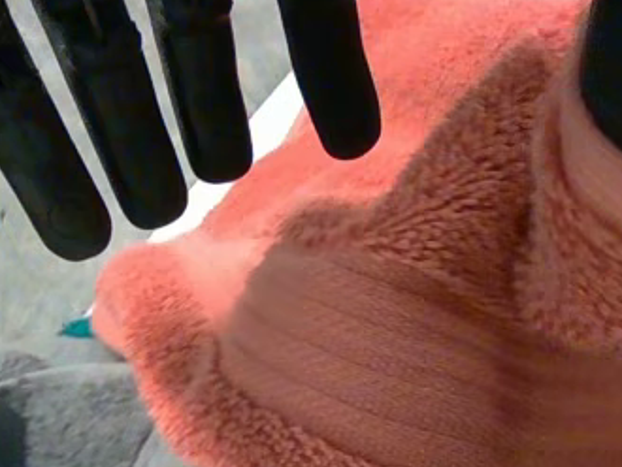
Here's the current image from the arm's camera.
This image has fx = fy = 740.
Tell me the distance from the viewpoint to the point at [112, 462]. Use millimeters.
Somewhere near 195mm.
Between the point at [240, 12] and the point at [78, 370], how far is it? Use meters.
About 0.484m, straight-line.
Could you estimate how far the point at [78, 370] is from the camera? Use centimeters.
Looks like 23.7cm.
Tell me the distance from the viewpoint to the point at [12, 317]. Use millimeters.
About 585mm.
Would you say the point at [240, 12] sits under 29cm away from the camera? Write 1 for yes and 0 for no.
0
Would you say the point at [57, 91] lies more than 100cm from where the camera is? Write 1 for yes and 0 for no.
0
